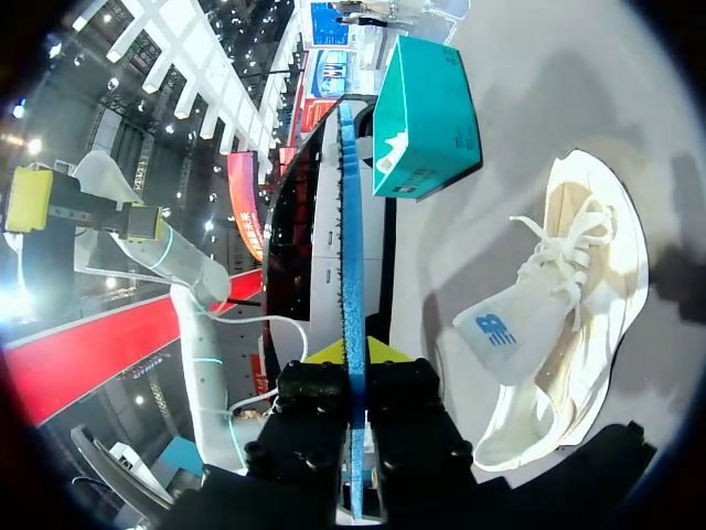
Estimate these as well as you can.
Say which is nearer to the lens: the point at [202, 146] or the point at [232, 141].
The point at [202, 146].
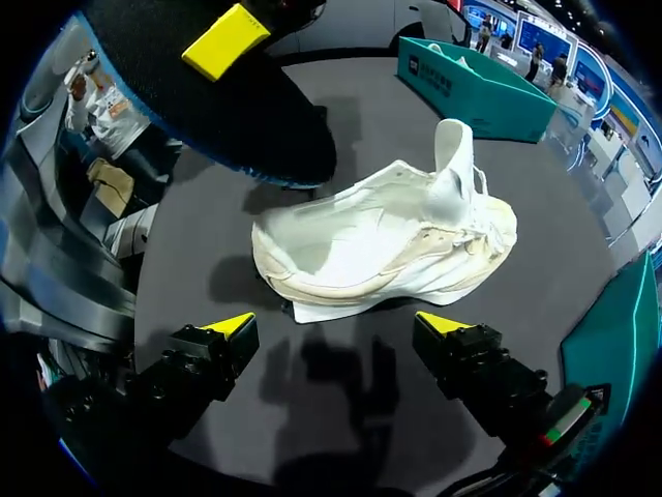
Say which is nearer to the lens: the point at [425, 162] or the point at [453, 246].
The point at [453, 246].
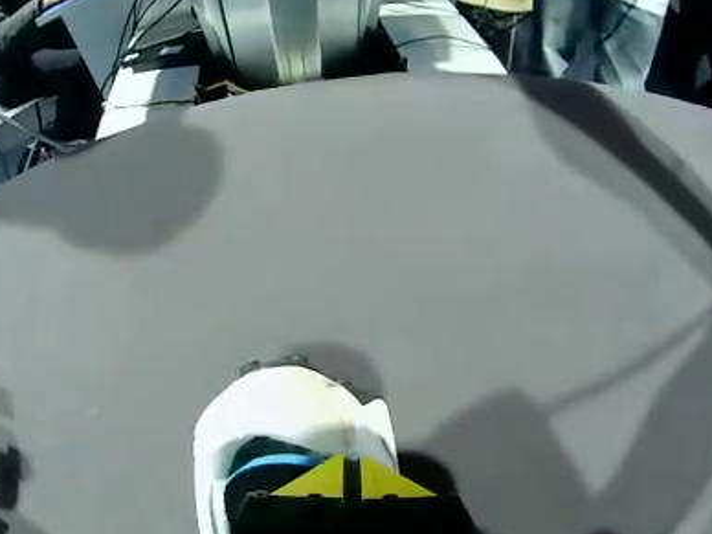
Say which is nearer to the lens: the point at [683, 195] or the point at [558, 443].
The point at [558, 443].
